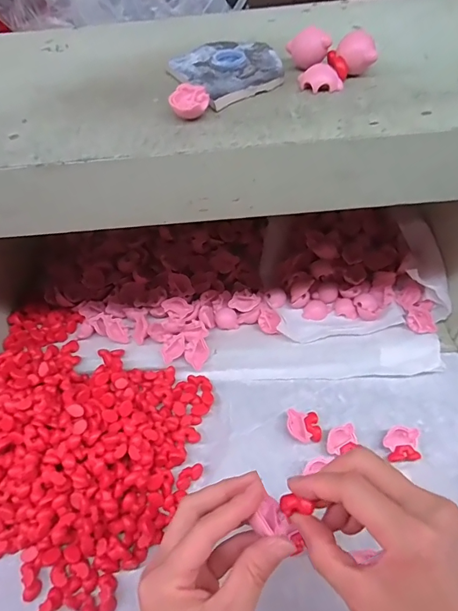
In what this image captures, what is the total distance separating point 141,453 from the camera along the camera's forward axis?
403mm

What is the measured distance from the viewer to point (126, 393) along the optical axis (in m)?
0.454

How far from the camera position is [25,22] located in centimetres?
79.7

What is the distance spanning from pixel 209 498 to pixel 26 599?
0.233 metres

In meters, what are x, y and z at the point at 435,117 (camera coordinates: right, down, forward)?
(0.143, -0.130, 0.287)

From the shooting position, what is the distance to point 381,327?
49.7 centimetres

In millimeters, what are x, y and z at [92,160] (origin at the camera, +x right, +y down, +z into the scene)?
(-95, -101, 286)

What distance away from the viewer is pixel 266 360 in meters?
0.496

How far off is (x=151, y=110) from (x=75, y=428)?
0.301m

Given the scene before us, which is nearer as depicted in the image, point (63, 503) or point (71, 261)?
point (63, 503)

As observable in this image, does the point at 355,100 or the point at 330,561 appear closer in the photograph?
the point at 330,561

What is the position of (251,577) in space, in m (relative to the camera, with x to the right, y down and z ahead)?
(0.013, 0.151, 0.227)

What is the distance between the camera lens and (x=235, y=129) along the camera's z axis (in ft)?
0.966

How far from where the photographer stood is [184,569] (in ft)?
0.735

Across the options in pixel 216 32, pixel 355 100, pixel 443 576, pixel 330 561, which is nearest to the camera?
pixel 443 576

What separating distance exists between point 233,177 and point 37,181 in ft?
0.461

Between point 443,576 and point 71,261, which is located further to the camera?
point 71,261

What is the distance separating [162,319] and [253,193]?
25.6cm

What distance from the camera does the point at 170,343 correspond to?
49.6 centimetres

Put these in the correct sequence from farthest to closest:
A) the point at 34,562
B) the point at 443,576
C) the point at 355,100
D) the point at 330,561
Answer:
the point at 34,562
the point at 355,100
the point at 330,561
the point at 443,576

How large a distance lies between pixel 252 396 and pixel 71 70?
1.240 feet

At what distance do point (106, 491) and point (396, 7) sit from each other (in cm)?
56.1

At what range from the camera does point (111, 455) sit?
0.399m
